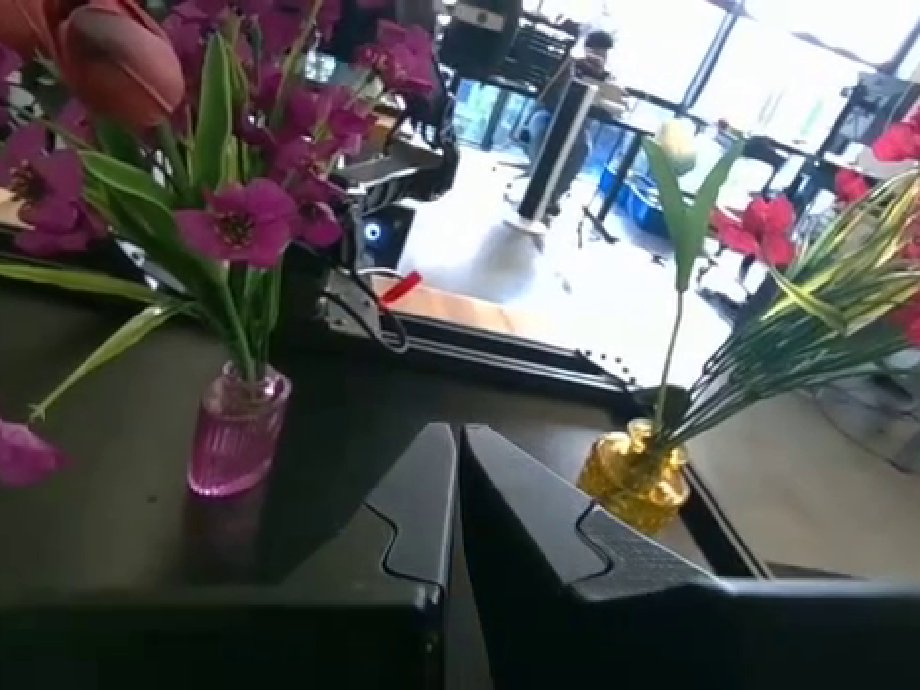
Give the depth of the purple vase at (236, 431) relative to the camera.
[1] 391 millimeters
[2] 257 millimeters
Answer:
1
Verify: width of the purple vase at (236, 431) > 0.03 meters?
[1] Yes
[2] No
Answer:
1
